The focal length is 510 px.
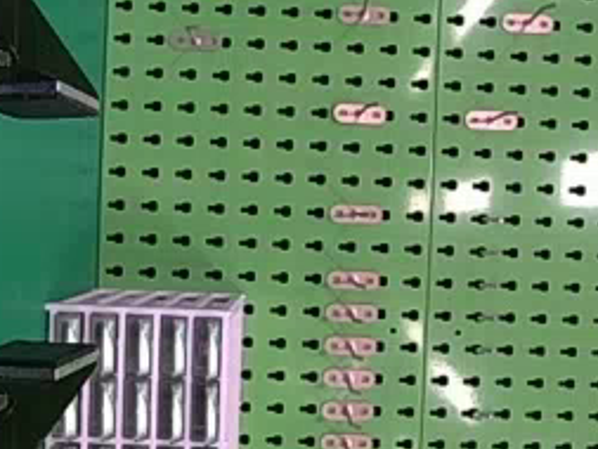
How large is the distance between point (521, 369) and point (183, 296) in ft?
1.60

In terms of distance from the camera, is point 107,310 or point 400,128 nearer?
point 107,310

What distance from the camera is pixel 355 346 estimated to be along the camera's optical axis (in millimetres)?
719

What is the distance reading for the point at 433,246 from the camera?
727 millimetres

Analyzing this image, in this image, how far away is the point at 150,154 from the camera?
774mm

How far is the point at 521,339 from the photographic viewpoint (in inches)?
28.37

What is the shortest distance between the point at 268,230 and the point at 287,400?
0.24 meters

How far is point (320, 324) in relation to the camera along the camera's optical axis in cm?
72.2

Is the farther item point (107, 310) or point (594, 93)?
point (594, 93)

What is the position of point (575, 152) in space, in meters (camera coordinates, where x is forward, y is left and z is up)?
(0.759, -0.419, 0.109)

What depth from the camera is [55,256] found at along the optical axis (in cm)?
65.2

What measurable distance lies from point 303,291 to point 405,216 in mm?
183

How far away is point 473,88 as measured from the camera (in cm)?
77.6

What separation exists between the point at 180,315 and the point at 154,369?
72 millimetres

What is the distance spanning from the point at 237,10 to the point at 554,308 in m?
0.65

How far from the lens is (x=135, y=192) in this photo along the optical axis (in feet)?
2.46

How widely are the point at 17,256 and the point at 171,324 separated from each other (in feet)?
0.62

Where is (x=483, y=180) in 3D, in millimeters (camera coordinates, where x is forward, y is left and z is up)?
(753, -275, 65)

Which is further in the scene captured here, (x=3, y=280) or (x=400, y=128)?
(x=400, y=128)

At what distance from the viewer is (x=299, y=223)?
73.2 cm

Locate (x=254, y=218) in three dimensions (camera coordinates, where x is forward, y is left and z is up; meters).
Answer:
(0.734, 0.064, 0.008)
